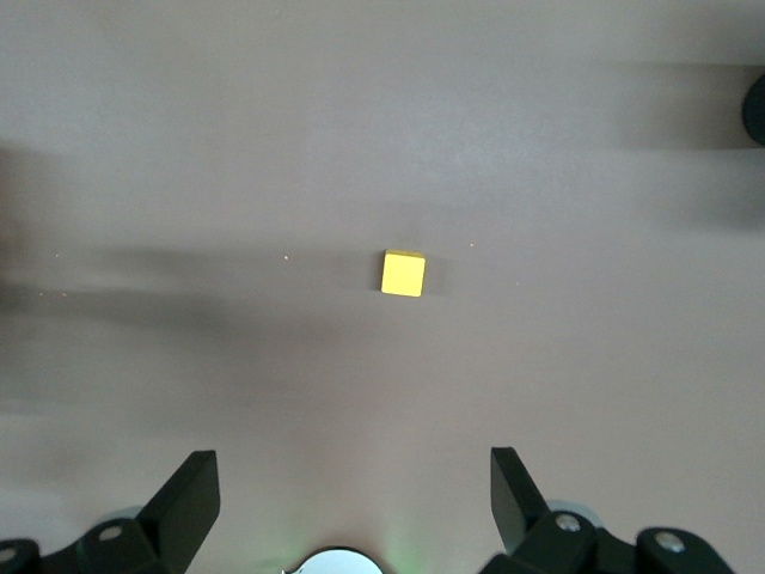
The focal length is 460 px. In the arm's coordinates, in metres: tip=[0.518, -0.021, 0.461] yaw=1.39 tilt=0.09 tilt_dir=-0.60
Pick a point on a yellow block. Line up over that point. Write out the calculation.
Yellow block: pixel (404, 268)
Where the gripper would land: (385, 270)
Gap right in the image ~ 0.023 m
Gap up in the image ~ 0.004 m
Image right, in the arm's axes = (cos(yaw), sin(yaw)) = (cos(1.39), sin(1.39)) = (0.180, 0.984)
Image up, in the arm's axes = (-sin(yaw), cos(yaw)) = (-0.984, 0.180)
Move = gap right * image right + gap up * image up = 0.023 * (0.180, 0.984) + 0.004 * (-0.984, 0.180) = (0.000, 0.023) m
New position = tip + move = (0.518, -0.021) + (0.000, 0.023) = (0.518, 0.002) m
Distance to move = sqrt(0.000**2 + 0.023**2) = 0.023 m
Lined up before the move (within 0.02 m)? 0.023 >= 0.02, so no
